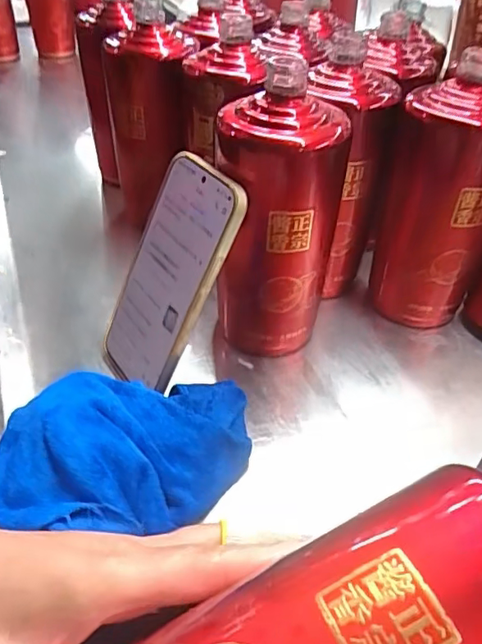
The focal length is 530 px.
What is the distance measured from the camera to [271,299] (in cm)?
37.0

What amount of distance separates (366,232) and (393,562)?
320mm

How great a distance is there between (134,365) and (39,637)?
20.3cm

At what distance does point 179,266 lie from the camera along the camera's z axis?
1.117 ft

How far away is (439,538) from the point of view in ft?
0.57

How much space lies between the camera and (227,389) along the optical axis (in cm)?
35.5

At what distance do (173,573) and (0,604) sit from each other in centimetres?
6.0

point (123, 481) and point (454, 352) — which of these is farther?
point (454, 352)

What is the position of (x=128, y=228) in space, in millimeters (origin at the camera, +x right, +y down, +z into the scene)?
(-118, -98, 558)

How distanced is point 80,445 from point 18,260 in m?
0.28

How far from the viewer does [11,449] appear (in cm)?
31.3

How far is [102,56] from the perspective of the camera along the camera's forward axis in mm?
447

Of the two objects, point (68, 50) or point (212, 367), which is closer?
point (212, 367)

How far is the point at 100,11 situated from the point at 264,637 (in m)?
0.55

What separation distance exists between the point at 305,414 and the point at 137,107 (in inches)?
10.86

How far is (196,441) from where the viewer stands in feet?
1.08

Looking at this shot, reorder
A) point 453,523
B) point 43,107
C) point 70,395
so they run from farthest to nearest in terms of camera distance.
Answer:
point 43,107 > point 70,395 > point 453,523

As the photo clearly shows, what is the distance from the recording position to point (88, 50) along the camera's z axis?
1.652ft

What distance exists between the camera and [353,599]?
0.15 metres

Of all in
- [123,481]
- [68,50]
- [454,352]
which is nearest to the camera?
[123,481]

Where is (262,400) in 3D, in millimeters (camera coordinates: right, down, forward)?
(15, 55, 376)

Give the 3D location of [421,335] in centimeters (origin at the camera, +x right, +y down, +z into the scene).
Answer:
(14.6, 1.1, 43.3)

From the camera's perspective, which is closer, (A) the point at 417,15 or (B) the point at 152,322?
(B) the point at 152,322
